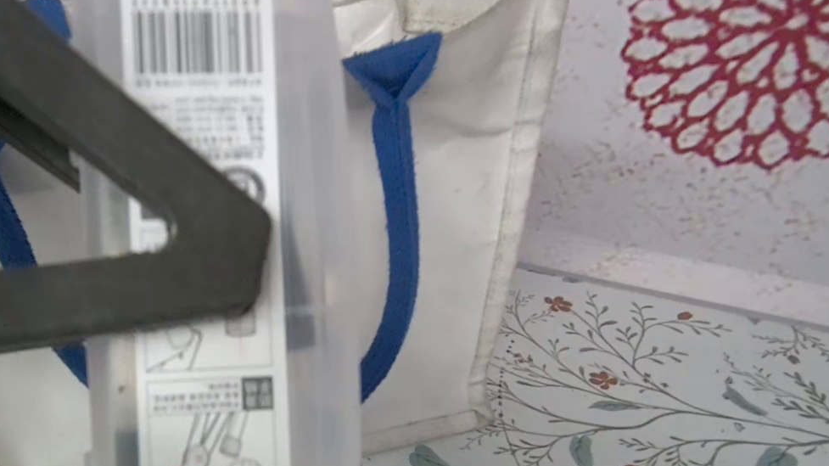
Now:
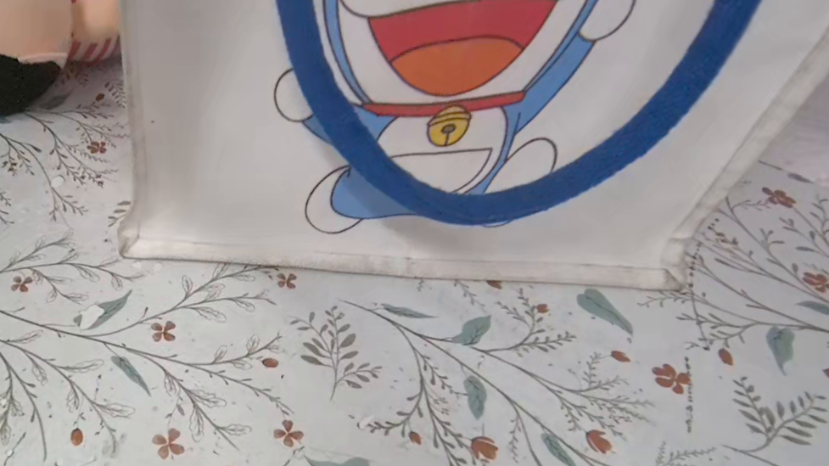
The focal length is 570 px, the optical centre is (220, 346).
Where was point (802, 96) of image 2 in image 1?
[510, 270]
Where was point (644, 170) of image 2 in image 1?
[420, 347]
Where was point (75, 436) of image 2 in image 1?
out of view
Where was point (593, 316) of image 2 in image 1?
out of view
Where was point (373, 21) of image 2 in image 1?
hidden
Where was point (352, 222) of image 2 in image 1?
hidden
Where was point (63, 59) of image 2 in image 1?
out of view
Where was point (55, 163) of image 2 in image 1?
out of view
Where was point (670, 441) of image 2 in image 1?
out of view
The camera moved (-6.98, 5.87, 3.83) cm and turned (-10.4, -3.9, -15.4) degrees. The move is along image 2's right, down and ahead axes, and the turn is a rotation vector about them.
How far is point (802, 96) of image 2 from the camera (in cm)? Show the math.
Match in image 1: (510, 270)
Lens distortion: small, but non-square pixels can throw off triangulation
Depth ≈ 25.6 cm
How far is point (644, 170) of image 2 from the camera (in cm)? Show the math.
Match in image 1: (420, 347)
Lens distortion: small, but non-square pixels can throw off triangulation
Depth ≈ 28.7 cm
